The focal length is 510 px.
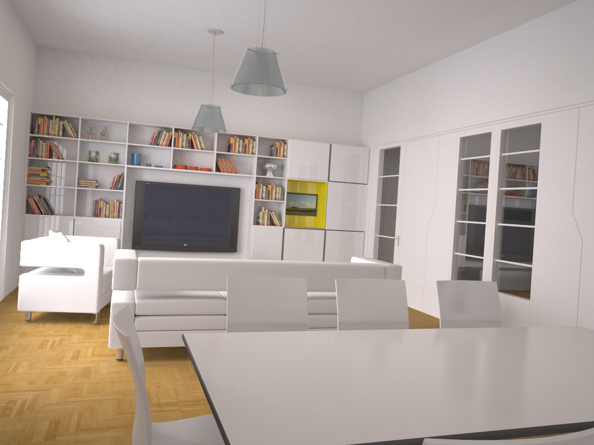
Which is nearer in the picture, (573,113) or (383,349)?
(383,349)

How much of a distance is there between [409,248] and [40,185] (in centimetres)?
542

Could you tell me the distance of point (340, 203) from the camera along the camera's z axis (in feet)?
29.0

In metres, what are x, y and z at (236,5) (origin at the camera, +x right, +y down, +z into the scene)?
(-0.66, -2.24, 5.59)

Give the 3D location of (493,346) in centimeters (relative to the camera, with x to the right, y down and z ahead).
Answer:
(97, 66, 252)

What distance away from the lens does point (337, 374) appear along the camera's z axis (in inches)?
76.6

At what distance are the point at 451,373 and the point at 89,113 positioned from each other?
7311 millimetres

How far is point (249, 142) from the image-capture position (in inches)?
331

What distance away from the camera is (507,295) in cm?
562

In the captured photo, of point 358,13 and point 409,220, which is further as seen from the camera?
point 409,220

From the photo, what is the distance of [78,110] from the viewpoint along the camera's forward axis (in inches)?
309

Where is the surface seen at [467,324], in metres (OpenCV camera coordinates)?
(1.11, 0.73, 3.34)

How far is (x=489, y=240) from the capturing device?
594cm

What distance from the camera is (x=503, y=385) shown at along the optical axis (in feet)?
6.36

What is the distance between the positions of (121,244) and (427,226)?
4.51 metres

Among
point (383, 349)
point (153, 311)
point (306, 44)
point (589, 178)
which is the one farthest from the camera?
point (306, 44)

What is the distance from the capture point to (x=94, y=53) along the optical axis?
7791 mm

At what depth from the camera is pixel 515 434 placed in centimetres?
153

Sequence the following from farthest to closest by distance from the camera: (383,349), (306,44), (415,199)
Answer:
(415,199) → (306,44) → (383,349)

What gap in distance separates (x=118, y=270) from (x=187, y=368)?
955 millimetres

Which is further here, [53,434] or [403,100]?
[403,100]

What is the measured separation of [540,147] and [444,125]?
1777mm

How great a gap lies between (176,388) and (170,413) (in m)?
0.44
